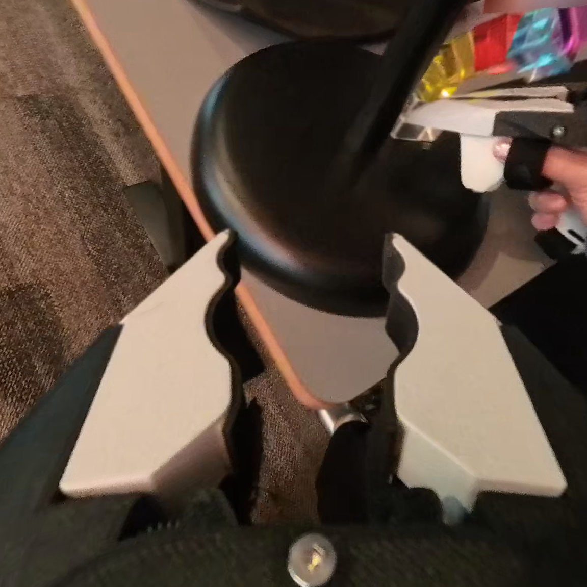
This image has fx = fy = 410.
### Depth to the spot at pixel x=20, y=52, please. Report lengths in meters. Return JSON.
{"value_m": 1.137}

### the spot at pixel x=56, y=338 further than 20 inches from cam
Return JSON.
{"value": true}

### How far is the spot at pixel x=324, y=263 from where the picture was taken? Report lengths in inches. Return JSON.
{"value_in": 10.4}

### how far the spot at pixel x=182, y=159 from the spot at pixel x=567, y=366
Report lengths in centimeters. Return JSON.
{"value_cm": 44.8}

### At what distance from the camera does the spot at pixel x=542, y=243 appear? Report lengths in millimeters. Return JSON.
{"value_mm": 296}

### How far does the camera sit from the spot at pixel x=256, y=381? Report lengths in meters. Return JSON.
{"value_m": 0.949}

